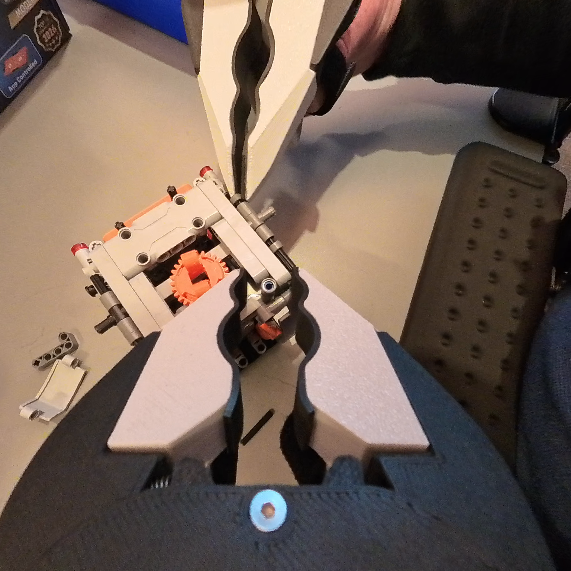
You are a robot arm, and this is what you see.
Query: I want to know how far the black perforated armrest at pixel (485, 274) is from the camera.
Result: 25.4 centimetres.
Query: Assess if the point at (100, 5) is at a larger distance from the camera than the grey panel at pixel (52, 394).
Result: Yes.
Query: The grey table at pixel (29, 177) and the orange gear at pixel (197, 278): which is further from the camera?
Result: The grey table.
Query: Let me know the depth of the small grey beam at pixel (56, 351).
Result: 21.7 centimetres.
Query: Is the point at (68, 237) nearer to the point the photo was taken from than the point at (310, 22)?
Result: No.
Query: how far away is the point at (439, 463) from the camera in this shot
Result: 5.9 centimetres.
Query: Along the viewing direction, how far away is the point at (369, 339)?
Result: 9.1 centimetres.
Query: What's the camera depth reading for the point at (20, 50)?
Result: 27.0 centimetres.
